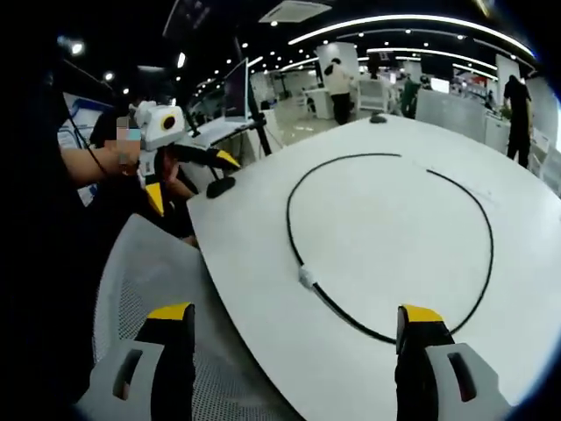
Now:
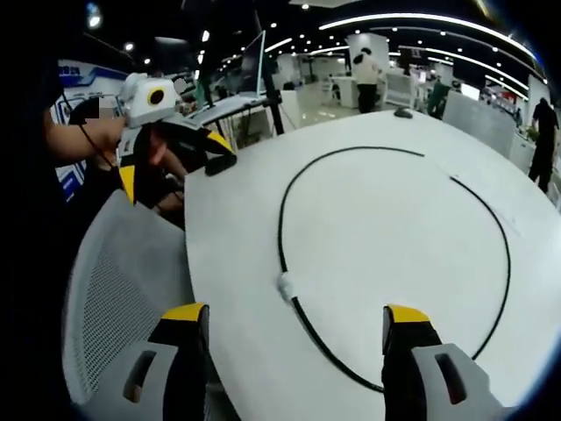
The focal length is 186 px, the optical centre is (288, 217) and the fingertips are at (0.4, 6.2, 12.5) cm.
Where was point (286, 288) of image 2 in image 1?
[307, 276]
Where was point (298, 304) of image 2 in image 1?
[319, 288]
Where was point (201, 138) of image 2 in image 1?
[210, 157]
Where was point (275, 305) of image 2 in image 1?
[298, 293]
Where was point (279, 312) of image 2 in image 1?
[302, 298]
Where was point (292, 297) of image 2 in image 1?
[313, 283]
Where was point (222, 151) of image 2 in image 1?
[231, 168]
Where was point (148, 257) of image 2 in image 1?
[171, 274]
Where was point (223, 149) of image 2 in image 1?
[232, 166]
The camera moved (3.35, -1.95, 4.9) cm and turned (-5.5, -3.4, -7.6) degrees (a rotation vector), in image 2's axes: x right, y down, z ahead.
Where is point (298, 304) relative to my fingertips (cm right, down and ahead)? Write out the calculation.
Same point in image 1: (319, 288)
Lens distortion: too large to triangulate
Depth by eye ≈ 19.8 cm
Right of the camera ≈ 1.2 cm
Down from the camera ≈ 10.0 cm
Offset = (right, down, depth) − fingertips = (1.2, 10.0, 19.8) − (0.4, 6.2, 12.5) = (0.8, 3.8, 7.3) cm
Between the fingers? no
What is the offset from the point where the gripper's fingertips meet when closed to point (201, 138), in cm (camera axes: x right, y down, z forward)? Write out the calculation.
Same point in image 1: (210, 157)
Lens distortion: too large to triangulate
Depth by eye ≈ 24.9 cm
Right of the camera ≈ -13.7 cm
Down from the camera ≈ -12.5 cm
Offset = (right, down, depth) − fingertips = (-13.7, -12.5, 24.9) − (0.4, 6.2, 12.5) = (-14.1, -18.7, 12.4) cm
Between the fingers? no
